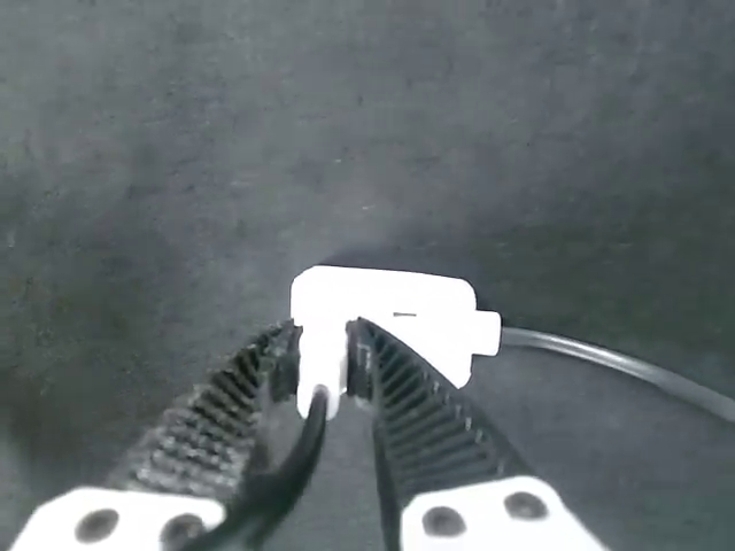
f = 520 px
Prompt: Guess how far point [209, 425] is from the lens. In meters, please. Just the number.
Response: 0.092

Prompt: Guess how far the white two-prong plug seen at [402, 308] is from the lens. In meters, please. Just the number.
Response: 0.145

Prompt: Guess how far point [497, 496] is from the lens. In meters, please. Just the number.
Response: 0.078

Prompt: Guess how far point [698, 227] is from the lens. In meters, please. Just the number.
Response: 0.137

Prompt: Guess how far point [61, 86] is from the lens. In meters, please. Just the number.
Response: 0.157

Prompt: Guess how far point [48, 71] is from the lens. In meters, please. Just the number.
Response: 0.157

